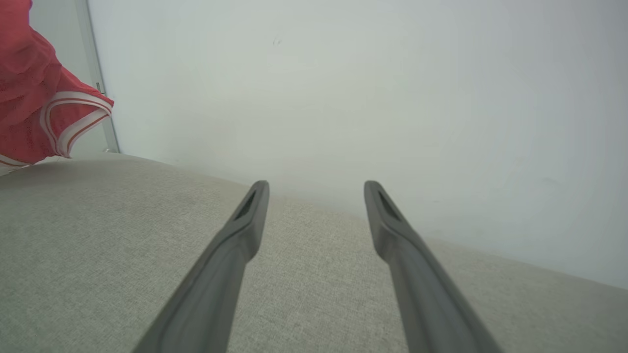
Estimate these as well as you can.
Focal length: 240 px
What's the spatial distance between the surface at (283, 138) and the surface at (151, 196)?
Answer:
approximately 31.0 centimetres
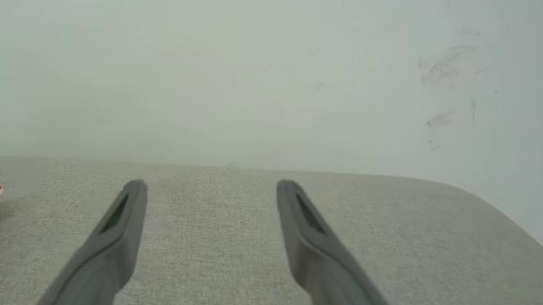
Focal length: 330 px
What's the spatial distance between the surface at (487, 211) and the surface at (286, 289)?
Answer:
approximately 30.5 centimetres
